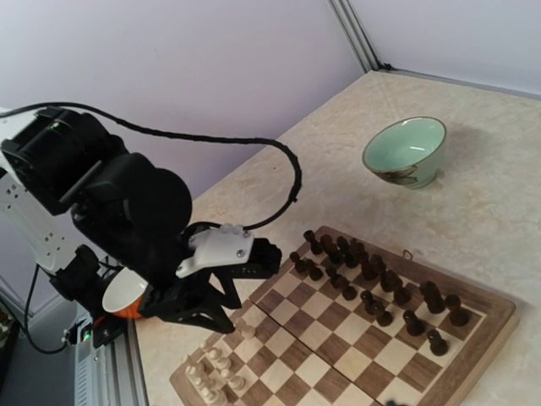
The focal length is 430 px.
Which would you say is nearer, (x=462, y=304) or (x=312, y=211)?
(x=462, y=304)

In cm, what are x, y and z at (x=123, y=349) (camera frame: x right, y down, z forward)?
(-22.6, 23.2, 64.6)

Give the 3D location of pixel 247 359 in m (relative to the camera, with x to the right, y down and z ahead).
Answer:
(-0.022, 0.175, 0.470)

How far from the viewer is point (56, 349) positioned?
756mm

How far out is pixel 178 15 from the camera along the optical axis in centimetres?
84.0

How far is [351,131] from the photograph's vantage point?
80.3 cm

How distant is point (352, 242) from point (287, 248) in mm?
194

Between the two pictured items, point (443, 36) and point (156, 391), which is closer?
point (156, 391)

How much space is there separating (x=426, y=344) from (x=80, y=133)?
36.0cm

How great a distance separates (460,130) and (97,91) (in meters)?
0.69

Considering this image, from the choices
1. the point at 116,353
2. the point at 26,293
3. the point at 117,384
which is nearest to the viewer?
the point at 117,384

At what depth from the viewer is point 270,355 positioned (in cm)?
45.6

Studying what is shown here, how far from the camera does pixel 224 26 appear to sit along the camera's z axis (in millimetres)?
883

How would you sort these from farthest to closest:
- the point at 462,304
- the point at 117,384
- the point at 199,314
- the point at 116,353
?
the point at 116,353 > the point at 117,384 > the point at 199,314 > the point at 462,304

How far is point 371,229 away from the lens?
22.30 inches

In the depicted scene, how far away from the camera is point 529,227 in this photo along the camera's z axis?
427 millimetres

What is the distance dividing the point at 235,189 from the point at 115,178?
573 millimetres

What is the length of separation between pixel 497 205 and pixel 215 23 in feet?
2.21

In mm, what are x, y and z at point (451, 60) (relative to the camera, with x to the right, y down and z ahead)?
(350, -270, 755)

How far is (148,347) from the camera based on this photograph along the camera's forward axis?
62.1 cm

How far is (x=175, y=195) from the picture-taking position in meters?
0.34

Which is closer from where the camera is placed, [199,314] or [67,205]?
[67,205]

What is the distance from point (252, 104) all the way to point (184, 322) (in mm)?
636
